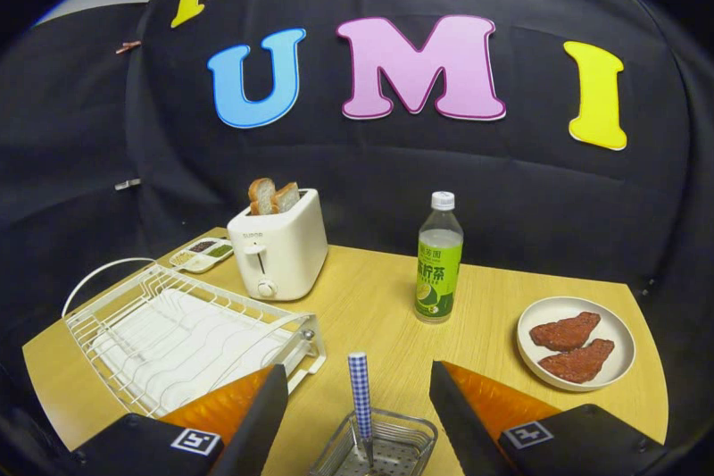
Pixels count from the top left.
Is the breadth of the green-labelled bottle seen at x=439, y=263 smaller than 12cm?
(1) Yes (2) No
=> 1
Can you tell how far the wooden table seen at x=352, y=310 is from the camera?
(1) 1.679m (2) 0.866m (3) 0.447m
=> 3
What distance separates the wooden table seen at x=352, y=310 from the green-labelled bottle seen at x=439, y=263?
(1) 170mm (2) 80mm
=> 1
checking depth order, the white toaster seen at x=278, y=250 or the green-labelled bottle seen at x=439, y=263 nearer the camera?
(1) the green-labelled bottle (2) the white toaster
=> 1
